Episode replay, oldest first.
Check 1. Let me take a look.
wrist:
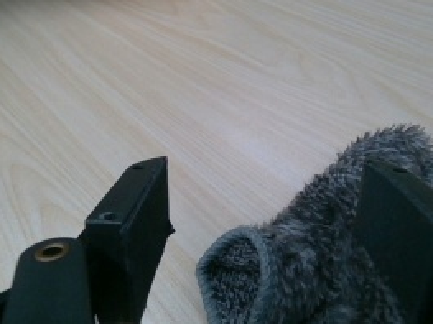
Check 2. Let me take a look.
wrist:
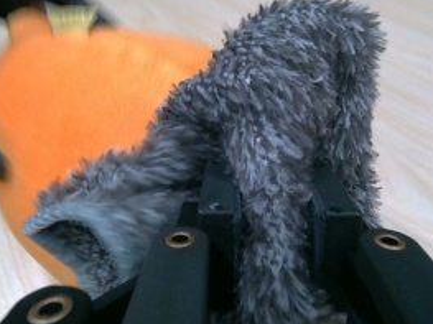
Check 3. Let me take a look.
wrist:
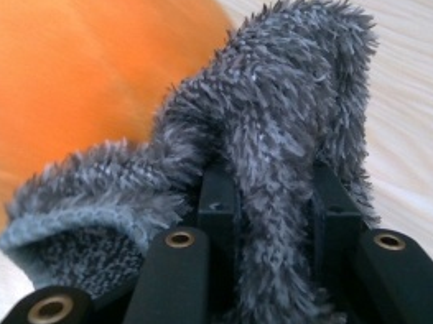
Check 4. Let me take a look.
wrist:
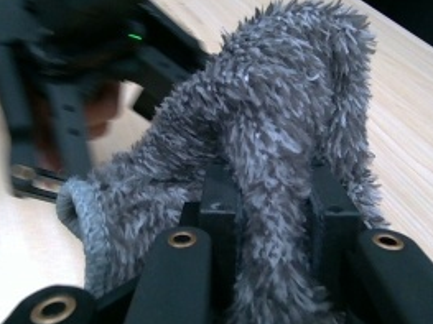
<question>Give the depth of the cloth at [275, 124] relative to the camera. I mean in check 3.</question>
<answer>Approximately 8.6 centimeters</answer>
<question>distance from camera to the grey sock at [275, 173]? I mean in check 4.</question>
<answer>Approximately 8.2 centimeters</answer>
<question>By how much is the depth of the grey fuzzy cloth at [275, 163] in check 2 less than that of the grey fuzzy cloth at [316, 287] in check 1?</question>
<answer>4.2 centimeters</answer>
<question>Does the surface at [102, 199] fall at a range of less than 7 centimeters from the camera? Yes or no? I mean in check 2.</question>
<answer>No</answer>
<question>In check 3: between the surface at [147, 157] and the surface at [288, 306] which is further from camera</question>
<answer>The surface at [147, 157]</answer>
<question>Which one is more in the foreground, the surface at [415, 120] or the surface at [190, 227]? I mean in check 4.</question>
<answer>The surface at [190, 227]</answer>
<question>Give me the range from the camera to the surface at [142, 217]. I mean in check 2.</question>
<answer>Approximately 9.1 centimeters</answer>
